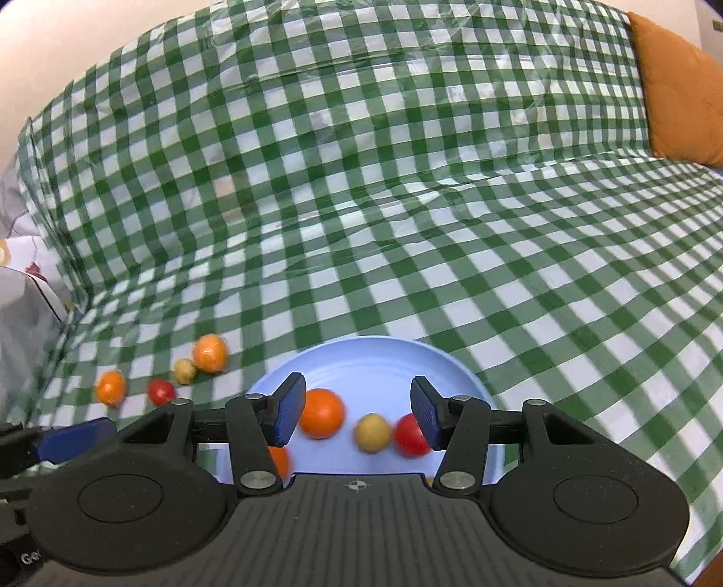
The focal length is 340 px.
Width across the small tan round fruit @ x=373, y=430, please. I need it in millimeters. Approx. 27 millimeters
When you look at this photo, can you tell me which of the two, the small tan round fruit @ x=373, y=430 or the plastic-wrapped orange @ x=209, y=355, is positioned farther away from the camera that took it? The plastic-wrapped orange
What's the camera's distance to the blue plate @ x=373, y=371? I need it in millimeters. Approx. 283 millimeters
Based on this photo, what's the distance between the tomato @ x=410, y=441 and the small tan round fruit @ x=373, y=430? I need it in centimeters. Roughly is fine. Approx. 3 centimeters
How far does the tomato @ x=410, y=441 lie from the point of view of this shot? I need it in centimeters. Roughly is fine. Approx. 21 centimeters
